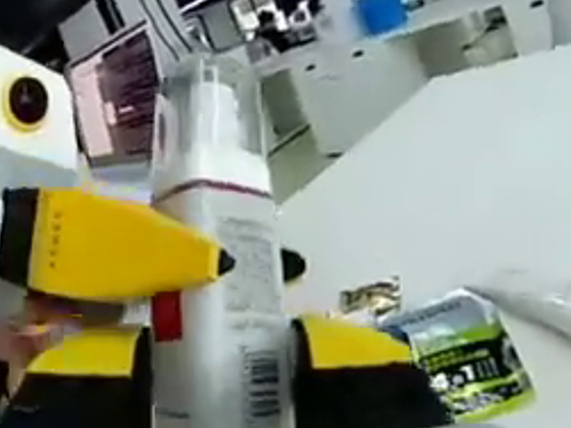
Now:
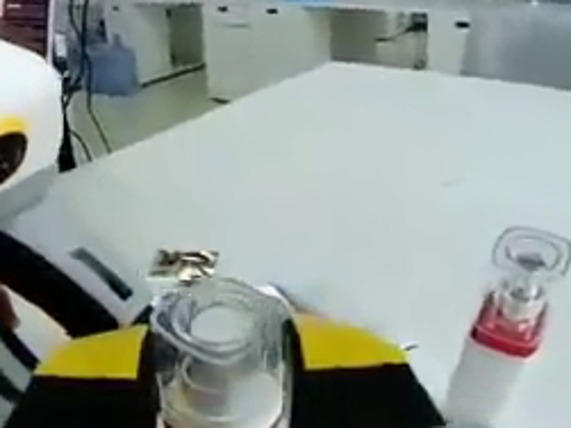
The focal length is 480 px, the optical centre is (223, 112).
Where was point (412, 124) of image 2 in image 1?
[531, 106]
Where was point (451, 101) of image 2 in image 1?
[553, 72]
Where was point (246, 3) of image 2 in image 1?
[330, 55]
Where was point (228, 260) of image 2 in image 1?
[410, 281]
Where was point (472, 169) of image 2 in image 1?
out of view
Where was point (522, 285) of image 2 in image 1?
out of view
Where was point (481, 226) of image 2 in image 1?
out of view
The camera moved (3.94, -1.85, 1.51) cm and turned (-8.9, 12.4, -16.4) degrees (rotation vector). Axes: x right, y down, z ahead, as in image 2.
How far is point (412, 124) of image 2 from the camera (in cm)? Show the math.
Same point in image 1: (531, 106)
Lens distortion: too large to triangulate
Depth by eye ≈ 79.3 cm
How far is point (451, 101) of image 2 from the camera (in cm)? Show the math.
Same point in image 1: (553, 72)
Lens distortion: too large to triangulate
Depth by eye ≈ 89.4 cm
